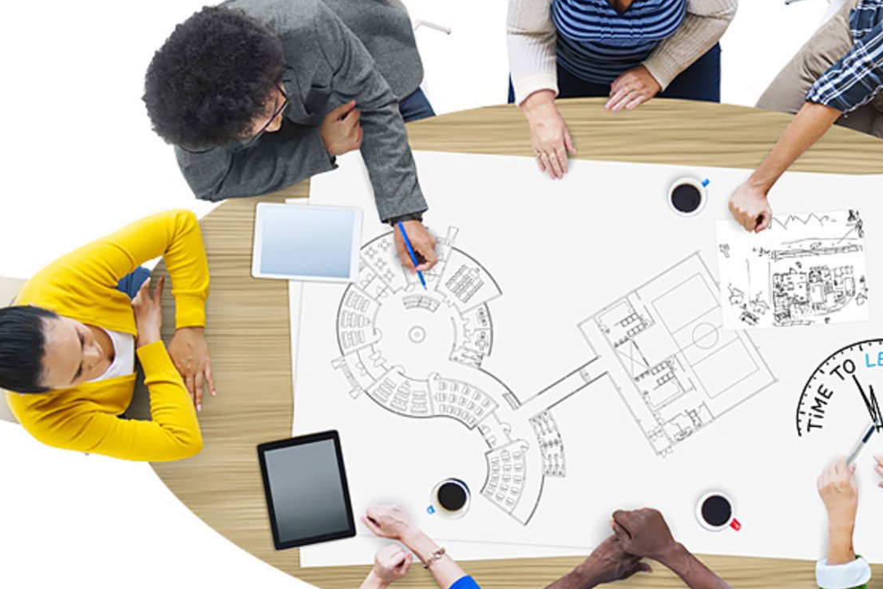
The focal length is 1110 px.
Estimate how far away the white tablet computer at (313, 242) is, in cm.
273.4
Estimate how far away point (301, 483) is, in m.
2.715
